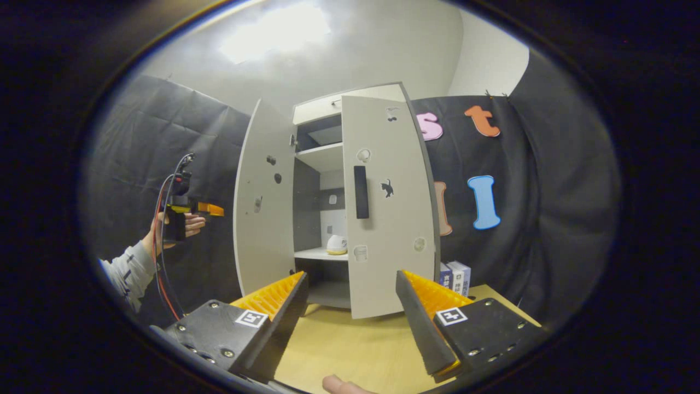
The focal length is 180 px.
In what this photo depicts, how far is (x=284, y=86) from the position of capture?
1722 millimetres

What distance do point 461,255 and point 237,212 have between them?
3.395 feet

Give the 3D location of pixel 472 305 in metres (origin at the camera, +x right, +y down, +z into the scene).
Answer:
(0.069, 0.068, 0.065)

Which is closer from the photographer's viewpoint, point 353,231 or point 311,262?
point 353,231

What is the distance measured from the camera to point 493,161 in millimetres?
750

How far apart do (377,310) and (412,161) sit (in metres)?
0.504

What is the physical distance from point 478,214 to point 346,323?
2.873 ft

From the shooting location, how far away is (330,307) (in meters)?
0.671

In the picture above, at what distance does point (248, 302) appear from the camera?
3.25 inches

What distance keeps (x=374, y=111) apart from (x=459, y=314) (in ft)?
1.984

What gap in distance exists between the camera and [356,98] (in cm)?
50.9

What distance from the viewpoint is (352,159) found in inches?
18.26

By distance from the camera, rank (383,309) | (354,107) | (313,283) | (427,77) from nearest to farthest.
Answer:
(383,309) → (354,107) → (313,283) → (427,77)

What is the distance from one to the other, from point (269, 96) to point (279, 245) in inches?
94.31

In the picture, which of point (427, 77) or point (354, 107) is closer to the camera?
point (354, 107)

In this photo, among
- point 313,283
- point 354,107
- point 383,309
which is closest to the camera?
point 383,309

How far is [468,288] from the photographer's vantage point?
45.8 centimetres

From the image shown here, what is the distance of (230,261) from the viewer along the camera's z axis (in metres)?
0.759

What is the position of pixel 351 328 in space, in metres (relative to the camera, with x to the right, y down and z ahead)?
(0.001, 0.529, 0.481)

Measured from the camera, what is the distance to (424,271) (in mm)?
445

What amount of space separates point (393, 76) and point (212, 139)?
87.14 inches

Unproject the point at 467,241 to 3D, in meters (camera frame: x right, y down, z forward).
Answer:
(0.634, 0.250, 0.785)

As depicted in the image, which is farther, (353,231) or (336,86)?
(336,86)
